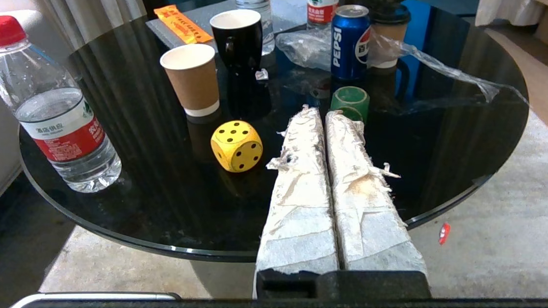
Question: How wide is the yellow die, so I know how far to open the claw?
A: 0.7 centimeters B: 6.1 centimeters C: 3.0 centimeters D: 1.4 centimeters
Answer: B

